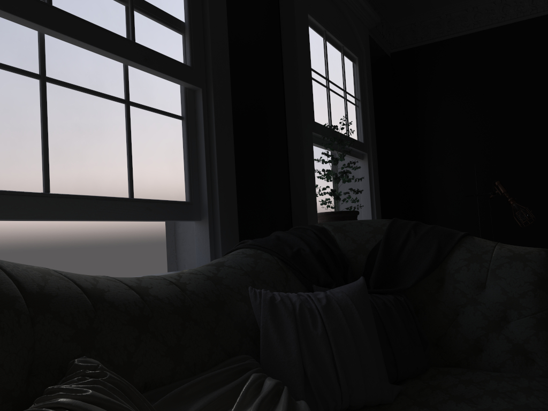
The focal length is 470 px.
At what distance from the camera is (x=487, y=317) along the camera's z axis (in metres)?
2.12

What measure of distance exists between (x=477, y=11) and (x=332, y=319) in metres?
5.69

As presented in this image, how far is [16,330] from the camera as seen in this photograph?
948 millimetres

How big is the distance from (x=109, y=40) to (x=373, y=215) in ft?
11.6

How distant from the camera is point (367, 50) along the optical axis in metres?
5.18

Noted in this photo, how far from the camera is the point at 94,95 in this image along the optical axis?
205 cm

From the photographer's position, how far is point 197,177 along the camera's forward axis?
2.58 m

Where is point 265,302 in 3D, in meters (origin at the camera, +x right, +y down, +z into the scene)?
(-0.03, 0.31, 1.67)

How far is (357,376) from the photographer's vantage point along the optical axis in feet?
5.28

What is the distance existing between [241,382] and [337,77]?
11.9 ft

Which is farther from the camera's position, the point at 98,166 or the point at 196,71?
the point at 196,71

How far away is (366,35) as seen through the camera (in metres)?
5.17

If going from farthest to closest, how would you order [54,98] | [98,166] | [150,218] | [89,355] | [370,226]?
[370,226] → [150,218] → [98,166] → [54,98] → [89,355]

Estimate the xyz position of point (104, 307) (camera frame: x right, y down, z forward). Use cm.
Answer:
(-44, 24, 123)

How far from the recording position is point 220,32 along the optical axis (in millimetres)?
2725

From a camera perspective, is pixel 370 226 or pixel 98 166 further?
pixel 370 226

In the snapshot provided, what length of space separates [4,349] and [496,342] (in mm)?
1932

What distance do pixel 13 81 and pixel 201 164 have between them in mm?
1033

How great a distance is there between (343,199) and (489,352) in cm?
206

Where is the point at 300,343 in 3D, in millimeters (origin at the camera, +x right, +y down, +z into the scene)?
(90, 435, 1608)

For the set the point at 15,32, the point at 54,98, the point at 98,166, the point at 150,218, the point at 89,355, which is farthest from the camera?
the point at 150,218

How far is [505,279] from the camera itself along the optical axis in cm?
211

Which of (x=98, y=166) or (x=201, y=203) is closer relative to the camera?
(x=98, y=166)
